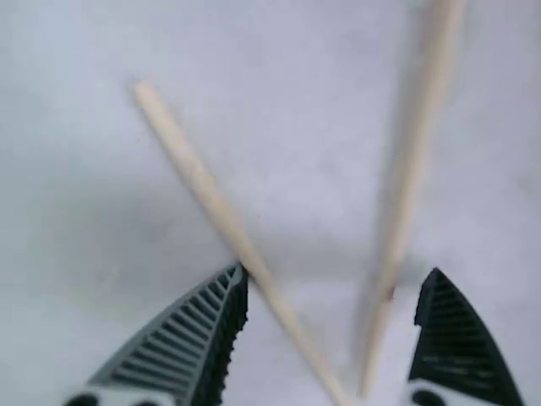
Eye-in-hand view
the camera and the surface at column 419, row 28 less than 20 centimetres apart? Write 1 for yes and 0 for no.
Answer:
1
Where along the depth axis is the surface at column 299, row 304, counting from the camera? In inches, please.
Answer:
5.3
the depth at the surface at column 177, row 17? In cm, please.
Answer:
8.6
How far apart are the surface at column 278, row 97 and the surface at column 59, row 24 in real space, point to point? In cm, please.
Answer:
5.2
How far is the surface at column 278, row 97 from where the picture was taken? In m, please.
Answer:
0.096
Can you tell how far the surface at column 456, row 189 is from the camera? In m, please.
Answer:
0.113
